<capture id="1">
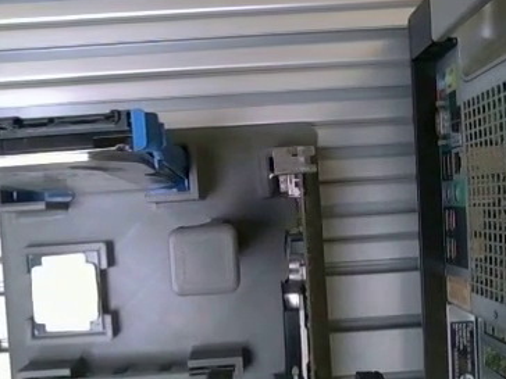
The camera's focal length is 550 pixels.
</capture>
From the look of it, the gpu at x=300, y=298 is 29.6 cm from the camera.
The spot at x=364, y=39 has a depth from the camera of 37.9 cm.
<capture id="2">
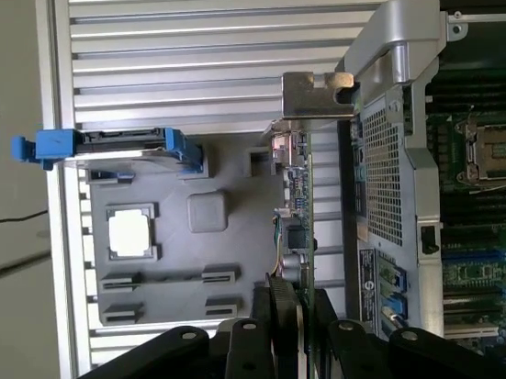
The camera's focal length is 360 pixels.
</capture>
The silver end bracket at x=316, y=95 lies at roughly 13.7 cm from the camera.
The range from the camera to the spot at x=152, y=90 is 41.8 cm.
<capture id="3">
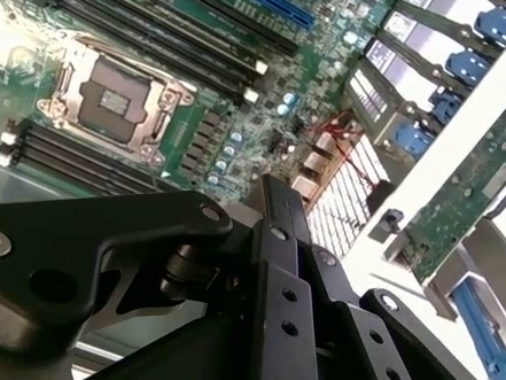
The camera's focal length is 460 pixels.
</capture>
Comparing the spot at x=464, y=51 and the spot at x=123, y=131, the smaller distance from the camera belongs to the spot at x=464, y=51.
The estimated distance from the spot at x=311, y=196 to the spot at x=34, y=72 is 22.1 cm.
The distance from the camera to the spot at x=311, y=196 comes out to 34.4 cm.
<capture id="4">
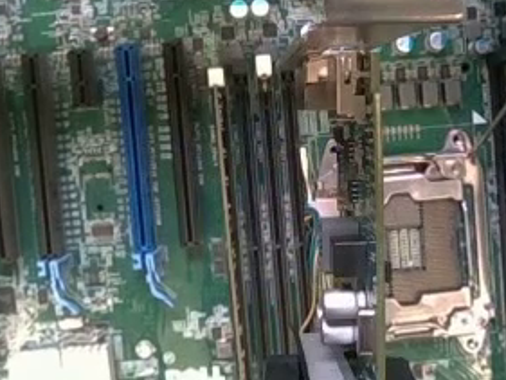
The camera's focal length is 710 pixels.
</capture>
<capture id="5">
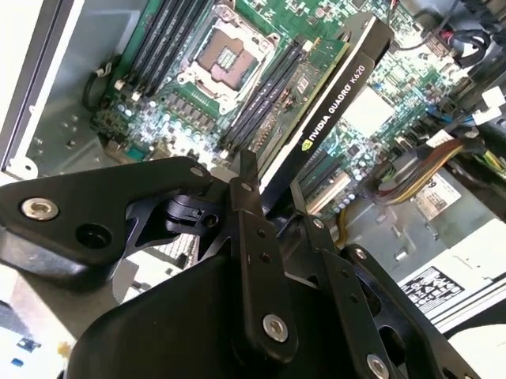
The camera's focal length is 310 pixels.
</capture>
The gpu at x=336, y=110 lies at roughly 11.9 cm from the camera.
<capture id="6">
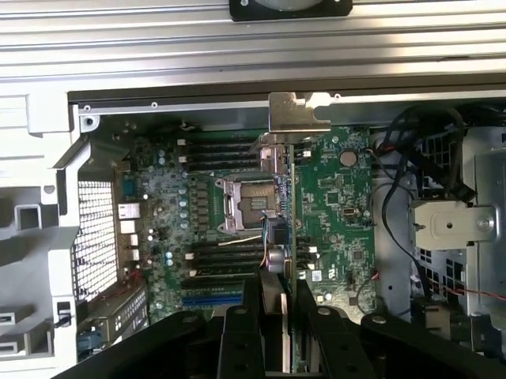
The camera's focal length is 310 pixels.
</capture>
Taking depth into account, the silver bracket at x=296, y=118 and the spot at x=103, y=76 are 34.8 cm apart.
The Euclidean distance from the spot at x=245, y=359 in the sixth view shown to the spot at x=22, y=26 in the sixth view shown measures 49.8 cm.
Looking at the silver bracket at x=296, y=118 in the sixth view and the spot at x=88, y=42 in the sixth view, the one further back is the spot at x=88, y=42 in the sixth view.
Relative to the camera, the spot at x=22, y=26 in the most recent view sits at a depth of 39.4 cm.
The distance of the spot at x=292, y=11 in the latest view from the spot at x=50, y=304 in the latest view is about 48.7 cm.
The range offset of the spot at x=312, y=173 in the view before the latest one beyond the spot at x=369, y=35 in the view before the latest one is 28.5 cm.
